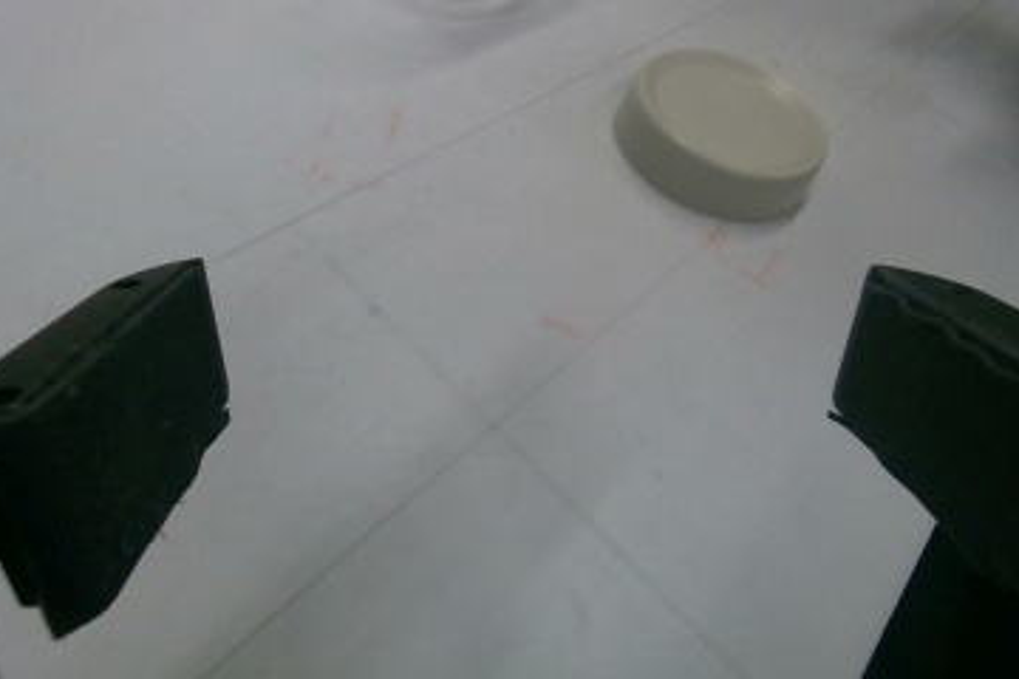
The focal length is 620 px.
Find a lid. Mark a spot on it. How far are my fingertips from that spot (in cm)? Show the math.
Where the fingertips would meet: pixel (519, 313), depth ≈ 10.8 cm
Lid: pixel (720, 134), depth ≈ 23.2 cm
Forward = object depth - fingertip depth = 23.2 - 10.8 = 12.4 cm
Right of the fingertips ≈ 8.2 cm
Down from the fingertips ≈ -7.3 cm
Total distance = √(forward² + right² + down²) = √(12.4² + 8.2² + (-7.3)²) = 16.6 cm
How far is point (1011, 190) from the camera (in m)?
0.289
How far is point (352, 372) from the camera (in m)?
0.171
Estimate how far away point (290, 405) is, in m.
0.162
